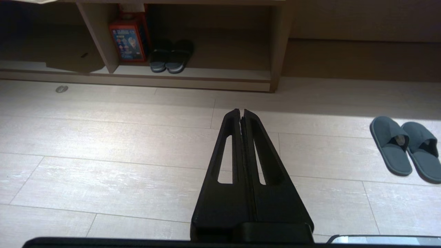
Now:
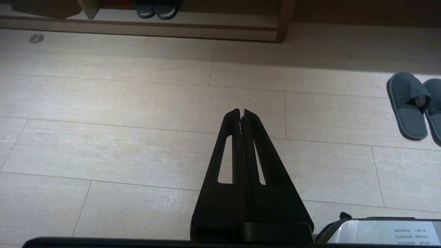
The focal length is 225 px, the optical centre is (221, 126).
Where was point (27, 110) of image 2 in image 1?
[44, 148]
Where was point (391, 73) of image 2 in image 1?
[372, 117]
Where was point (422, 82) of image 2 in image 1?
[400, 124]
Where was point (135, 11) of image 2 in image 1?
[149, 67]
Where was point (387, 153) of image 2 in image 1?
[378, 188]
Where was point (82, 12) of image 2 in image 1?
[105, 68]
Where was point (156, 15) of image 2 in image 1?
[167, 70]
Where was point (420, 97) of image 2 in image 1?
[399, 137]
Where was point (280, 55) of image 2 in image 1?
[273, 103]
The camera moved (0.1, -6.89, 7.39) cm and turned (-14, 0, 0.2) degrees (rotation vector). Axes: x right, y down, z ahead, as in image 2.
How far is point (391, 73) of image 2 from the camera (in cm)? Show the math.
In image 1: (372, 117)
Lens distortion: small
Corrected for the turn = (372, 117) rotated by (14, 0, -0.2) degrees = (378, 60)
Parallax in x = 378 − 391 = -13 px
Pixels from centre = 378 − 221 = 157 px
Depth = (focal length × move right − pixels from centre × move ahead) ÷ parallax = (225 × 0.1 − 157 × 7.39) ÷ (-13) = (22.5 − 1160.23) ÷ (-13) = -1137.73 ÷ (-13) = 87.5 cm
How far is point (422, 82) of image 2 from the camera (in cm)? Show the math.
In image 1: (400, 124)
Lens distortion: small
Corrected for the turn = (400, 124) rotated by (14, 0, -0.2) degrees = (406, 67)
Parallax in x = 406 − 422 = -16 px
Pixels from centre = 406 − 221 = 185 px
Depth = (focal length × move right − pixels from centre × move ahead) ÷ parallax = (225 × 0.1 − 185 × 7.39) ÷ (-16) = (22.5 − 1367.15) ÷ (-16) = -1344.65 ÷ (-16) = 84.0 cm
